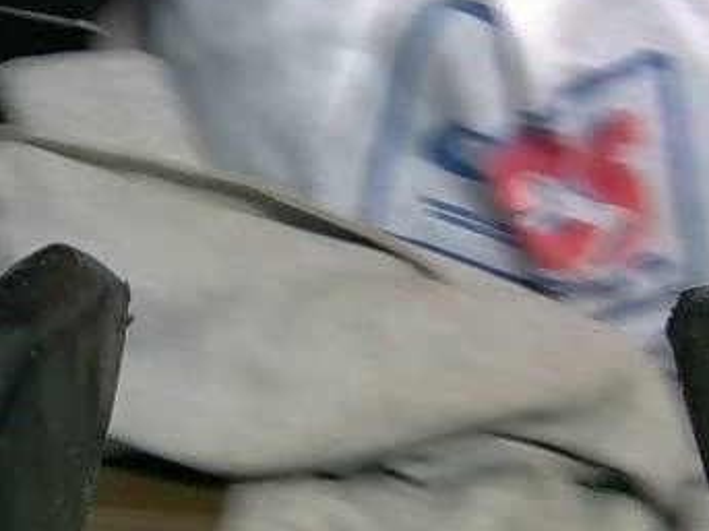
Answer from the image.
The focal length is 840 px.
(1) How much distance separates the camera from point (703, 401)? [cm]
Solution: 9.7
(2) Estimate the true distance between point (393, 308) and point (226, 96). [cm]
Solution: 11.5
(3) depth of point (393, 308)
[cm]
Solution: 25.6
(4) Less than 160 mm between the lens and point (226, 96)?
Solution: no
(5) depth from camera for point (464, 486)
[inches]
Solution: 9.6
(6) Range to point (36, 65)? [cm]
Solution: 27.4
